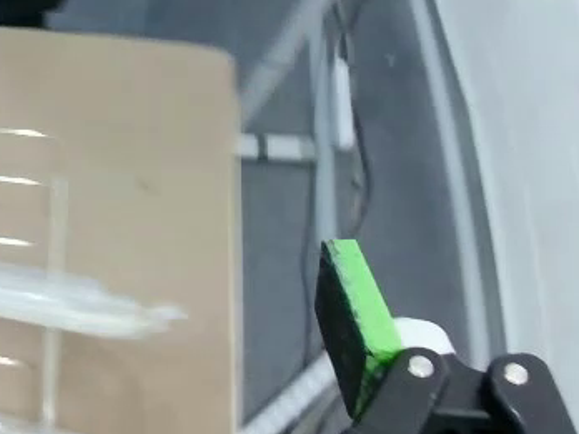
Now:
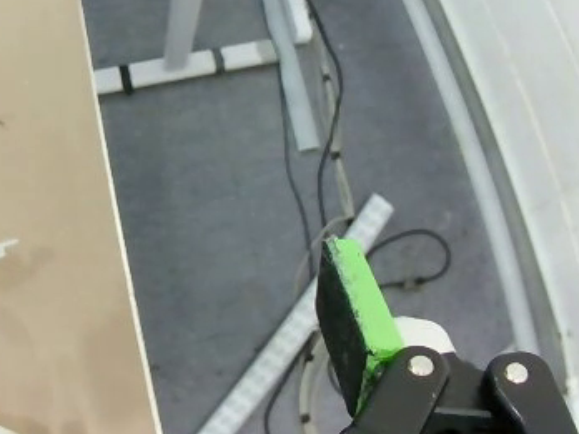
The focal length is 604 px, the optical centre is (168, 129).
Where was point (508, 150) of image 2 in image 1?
[507, 289]
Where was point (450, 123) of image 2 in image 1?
[457, 253]
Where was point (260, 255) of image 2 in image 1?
[260, 338]
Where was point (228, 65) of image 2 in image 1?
[270, 154]
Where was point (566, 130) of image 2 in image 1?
[566, 282]
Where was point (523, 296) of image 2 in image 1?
hidden
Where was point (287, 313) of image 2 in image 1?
[274, 395]
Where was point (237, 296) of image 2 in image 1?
hidden
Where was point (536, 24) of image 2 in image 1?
[561, 180]
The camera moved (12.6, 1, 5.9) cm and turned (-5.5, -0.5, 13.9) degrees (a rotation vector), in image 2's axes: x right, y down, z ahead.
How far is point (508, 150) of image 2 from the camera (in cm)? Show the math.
In image 1: (507, 289)
Lens distortion: too large to triangulate
Depth: about 139.5 cm
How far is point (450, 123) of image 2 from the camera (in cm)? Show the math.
In image 1: (457, 253)
Lens distortion: too large to triangulate
Depth: about 158.7 cm
